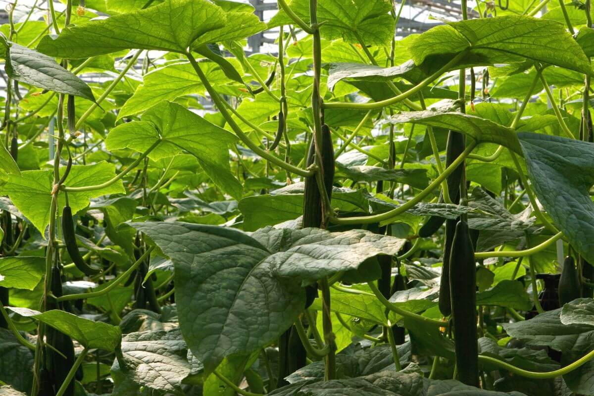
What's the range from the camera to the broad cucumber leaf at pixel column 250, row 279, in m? Roughly 1.212 m.
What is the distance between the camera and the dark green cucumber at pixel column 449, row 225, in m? Roughly 1.512 m.
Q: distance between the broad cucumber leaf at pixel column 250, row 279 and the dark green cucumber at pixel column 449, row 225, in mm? Roughly 441 mm.
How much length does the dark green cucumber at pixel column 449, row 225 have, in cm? Roughly 30.6 cm.
